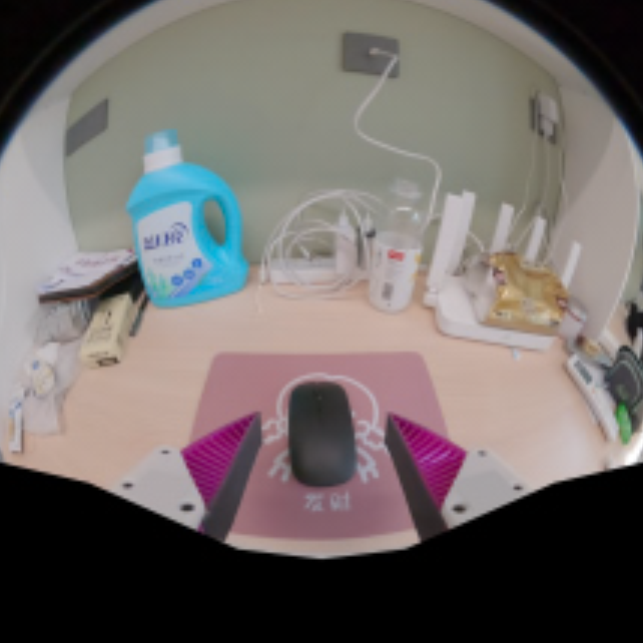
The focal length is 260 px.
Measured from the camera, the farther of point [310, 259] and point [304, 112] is point [310, 259].
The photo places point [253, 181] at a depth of thirty-nine centimetres.
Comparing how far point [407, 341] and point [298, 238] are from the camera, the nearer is point [407, 341].
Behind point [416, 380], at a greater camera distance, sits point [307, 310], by nine centimetres.
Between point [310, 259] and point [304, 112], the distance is twenty-five centimetres.
